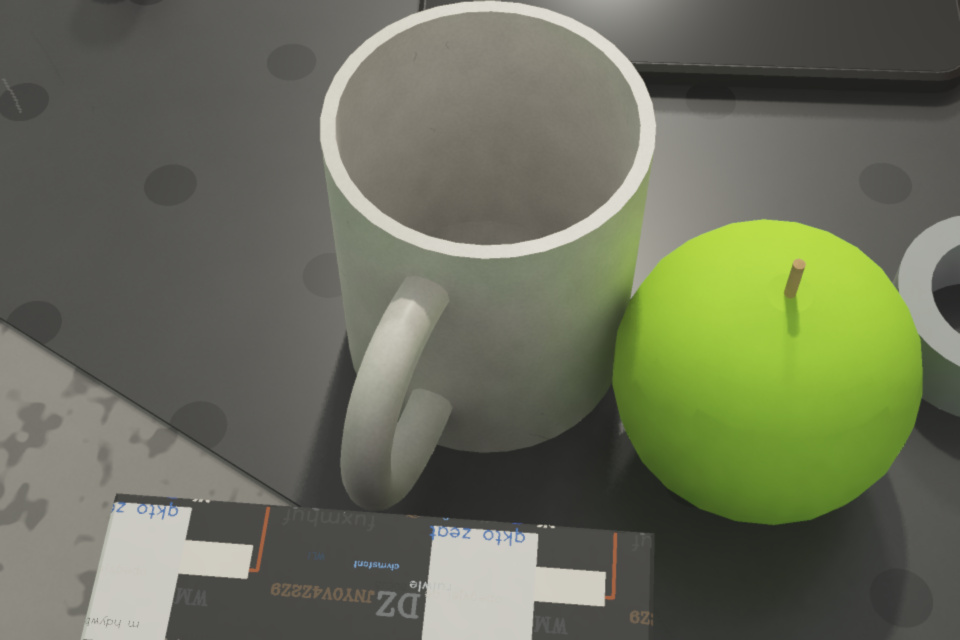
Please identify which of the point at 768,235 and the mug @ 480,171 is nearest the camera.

point at 768,235

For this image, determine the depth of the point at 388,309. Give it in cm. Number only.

28.1

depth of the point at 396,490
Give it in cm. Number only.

29.8

